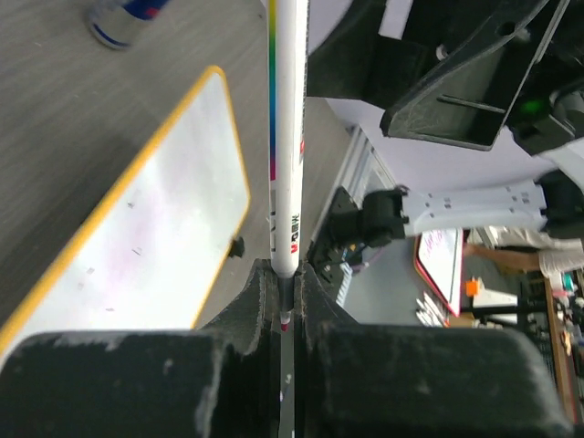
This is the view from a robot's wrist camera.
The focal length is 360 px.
- pixel (527,109) vs pixel (475,221) farther: Pixel (475,221)
- pixel (77,399) camera range: 29 millimetres
- pixel (563,307) depth: 2640 millimetres
- pixel (284,284) camera distance: 124 millimetres
- pixel (152,32) distance to camera: 467 millimetres
- measured distance pixel (77,399) to pixel (284,284): 96 millimetres
- camera-to-pixel (248,103) distance: 581 millimetres
- spatial distance pixel (563,307) to pixel (475,221): 2806 millimetres
